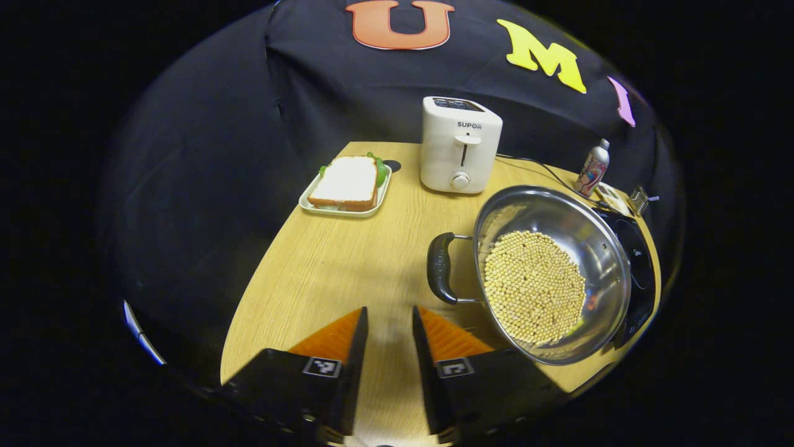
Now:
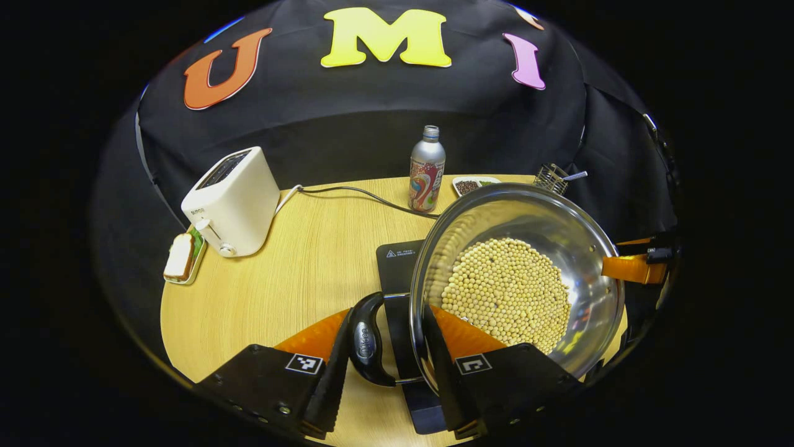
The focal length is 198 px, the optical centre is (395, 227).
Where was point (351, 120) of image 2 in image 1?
[520, 111]
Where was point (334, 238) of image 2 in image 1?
hidden
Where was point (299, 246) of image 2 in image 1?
hidden
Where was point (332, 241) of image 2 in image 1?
hidden
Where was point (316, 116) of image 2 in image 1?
[493, 95]
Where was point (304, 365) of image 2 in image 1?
on the gripper
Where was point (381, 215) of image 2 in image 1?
hidden
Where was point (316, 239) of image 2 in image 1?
hidden
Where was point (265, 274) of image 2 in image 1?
hidden
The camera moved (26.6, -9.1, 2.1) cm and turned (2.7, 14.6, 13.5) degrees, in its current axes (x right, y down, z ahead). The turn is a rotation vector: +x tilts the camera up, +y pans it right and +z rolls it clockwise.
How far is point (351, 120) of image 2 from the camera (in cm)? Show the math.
In image 1: (520, 111)
Lens distortion: too large to triangulate
Depth ≈ 44.5 cm
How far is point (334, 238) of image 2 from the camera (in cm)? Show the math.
In image 1: hidden, so can't triangulate
Depth ≈ 31.9 cm
